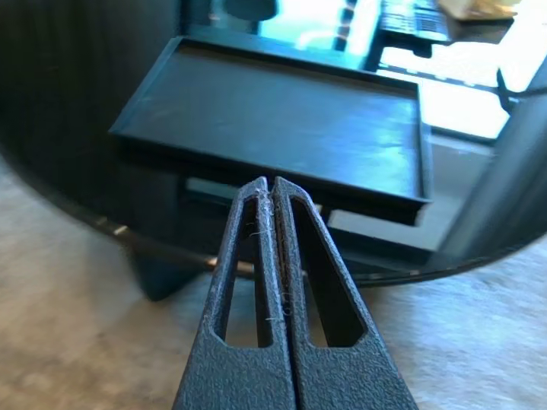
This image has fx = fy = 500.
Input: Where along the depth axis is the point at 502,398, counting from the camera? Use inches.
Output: 34.9 in
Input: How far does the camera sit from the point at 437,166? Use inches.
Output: 24.4 in
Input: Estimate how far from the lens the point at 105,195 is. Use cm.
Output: 50.4 cm
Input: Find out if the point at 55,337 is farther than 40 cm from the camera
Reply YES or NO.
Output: YES
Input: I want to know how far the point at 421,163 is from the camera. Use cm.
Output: 61.6 cm
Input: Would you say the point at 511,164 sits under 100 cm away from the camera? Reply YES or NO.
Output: YES
